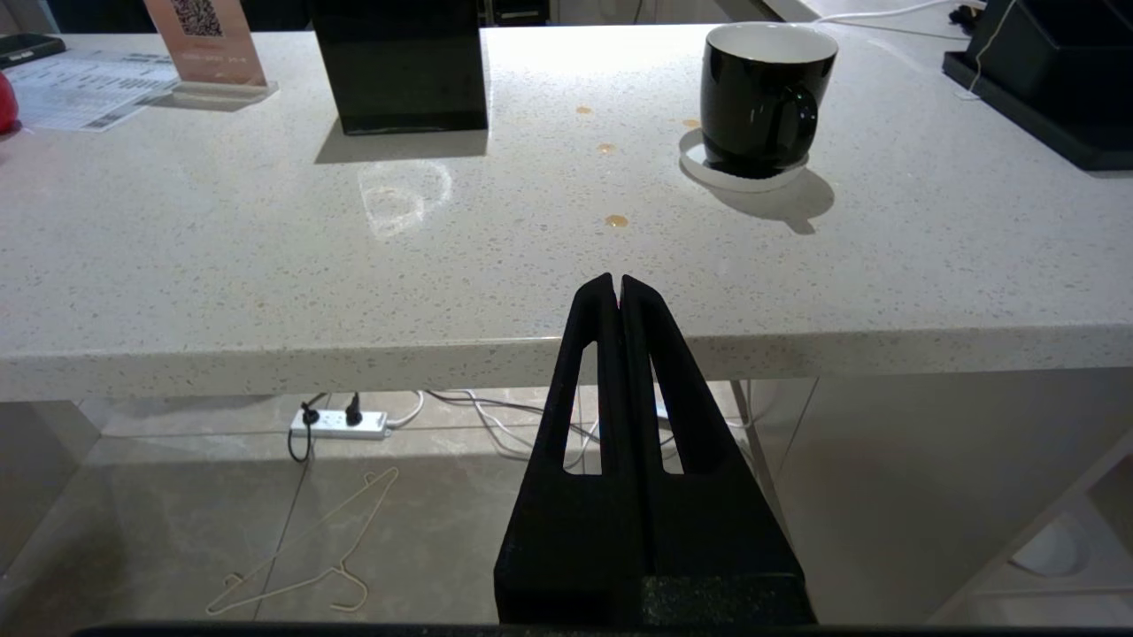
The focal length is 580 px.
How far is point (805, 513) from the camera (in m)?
1.001
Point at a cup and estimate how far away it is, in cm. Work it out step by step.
Pixel: (768, 58)
Opposite edges: (701, 93), (818, 105)
Size in the image = √((818 - 701)² + (105 - 93)²) = 118 px
Actual size ≈ 8.4 cm
Depth = focal length · actual size / size in the image = 580 · 8.4 / 118 = 41.3 cm
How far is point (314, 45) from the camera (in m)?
0.713
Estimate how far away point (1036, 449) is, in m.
0.511
